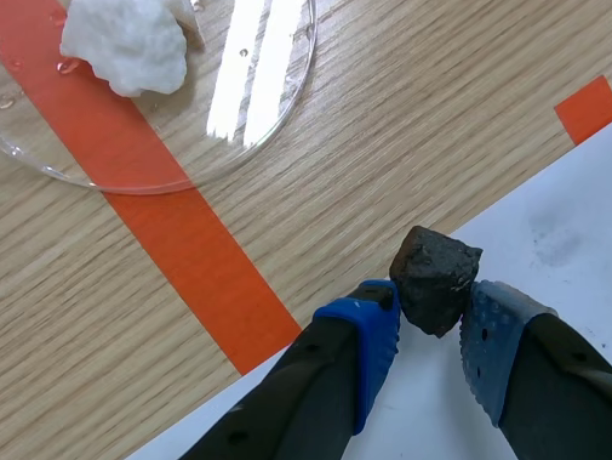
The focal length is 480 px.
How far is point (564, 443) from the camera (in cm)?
10.0
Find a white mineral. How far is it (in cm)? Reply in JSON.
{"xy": [126, 43], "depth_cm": 10.8}
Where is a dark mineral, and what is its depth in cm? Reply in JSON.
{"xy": [434, 279], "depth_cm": 13.2}
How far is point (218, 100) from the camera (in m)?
0.12
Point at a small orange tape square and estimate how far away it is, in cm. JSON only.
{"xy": [588, 108], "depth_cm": 14.0}
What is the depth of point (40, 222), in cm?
11.8
